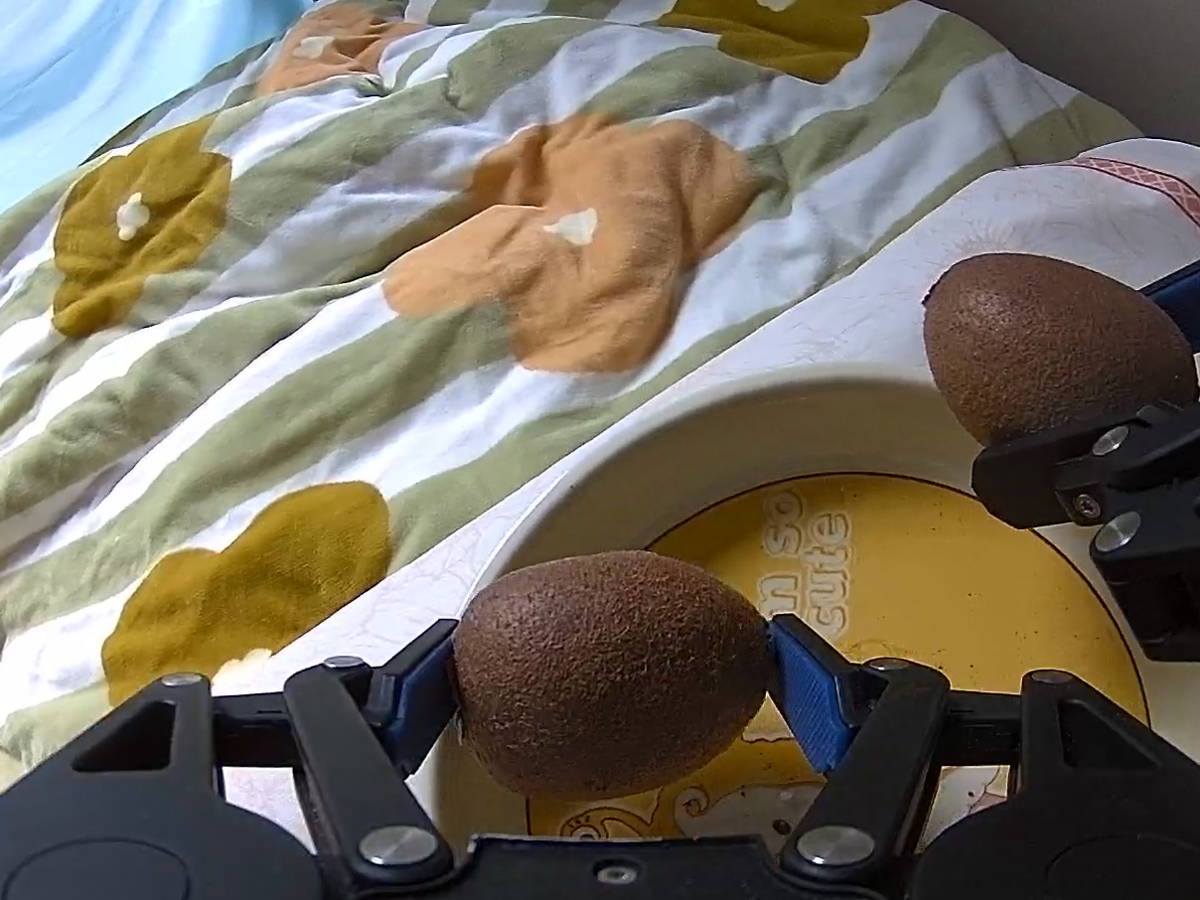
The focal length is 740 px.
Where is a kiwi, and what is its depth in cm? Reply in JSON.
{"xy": [604, 675], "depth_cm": 12.0}
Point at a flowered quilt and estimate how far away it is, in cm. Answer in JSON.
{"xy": [531, 167], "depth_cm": 57.9}
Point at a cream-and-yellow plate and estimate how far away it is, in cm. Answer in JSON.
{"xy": [819, 490], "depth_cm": 20.0}
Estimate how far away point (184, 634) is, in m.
0.431
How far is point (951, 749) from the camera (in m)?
0.092
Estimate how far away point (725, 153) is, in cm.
53.7
